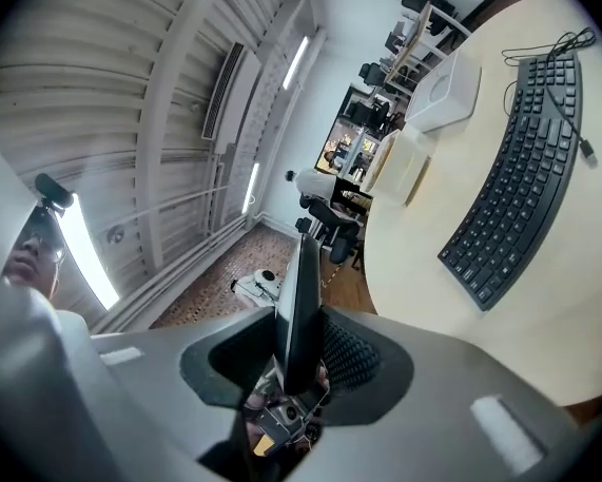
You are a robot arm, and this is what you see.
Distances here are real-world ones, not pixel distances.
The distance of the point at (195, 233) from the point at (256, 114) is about 3.0 metres.
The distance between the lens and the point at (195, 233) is 2.9 metres.
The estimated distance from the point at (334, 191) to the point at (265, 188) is 2.5 metres.
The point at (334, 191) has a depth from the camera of 2.6 metres.
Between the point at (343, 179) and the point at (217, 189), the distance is 2.2 metres.
